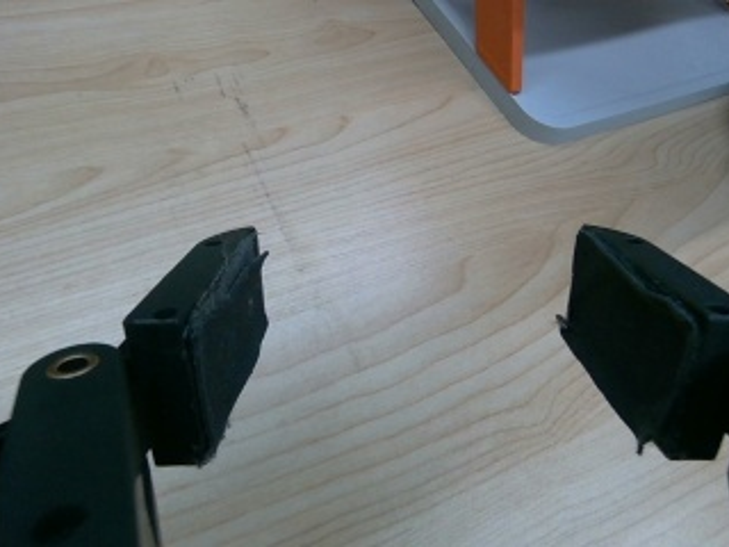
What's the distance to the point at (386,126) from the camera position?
256 millimetres
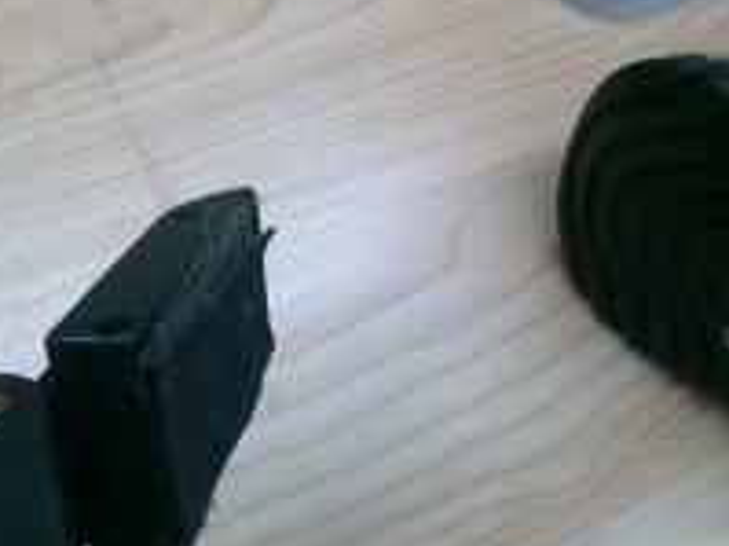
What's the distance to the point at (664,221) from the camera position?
168 millimetres
